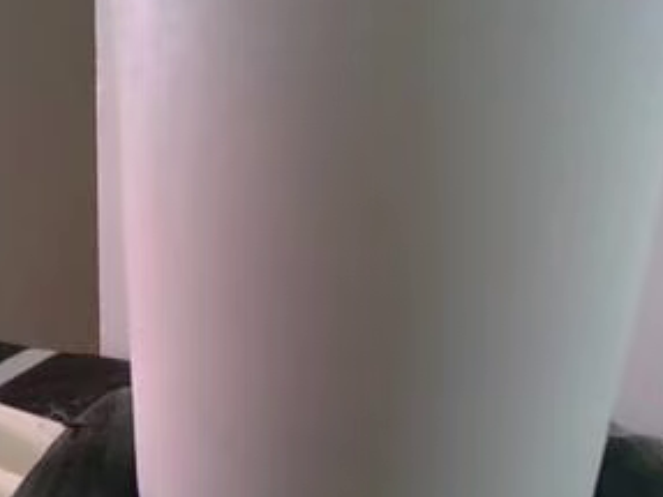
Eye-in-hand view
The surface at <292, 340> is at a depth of 0.056 m.
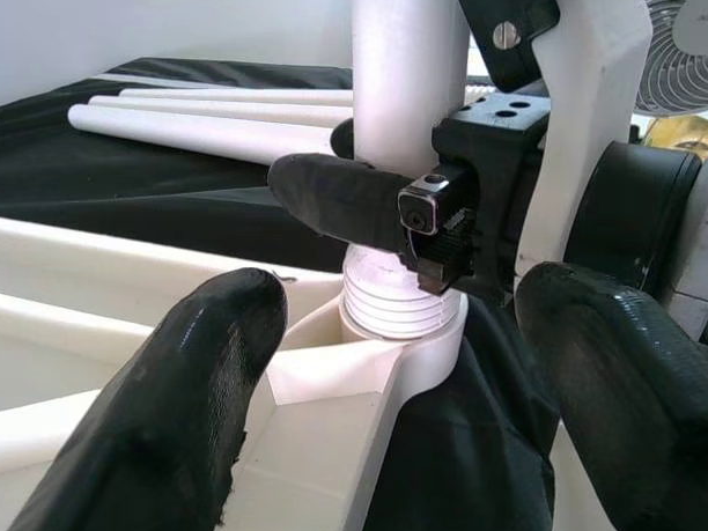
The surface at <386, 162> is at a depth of 0.151 m.
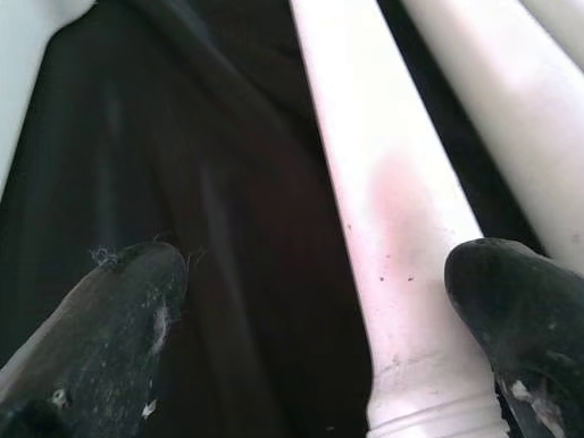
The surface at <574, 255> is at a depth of 0.112 m.
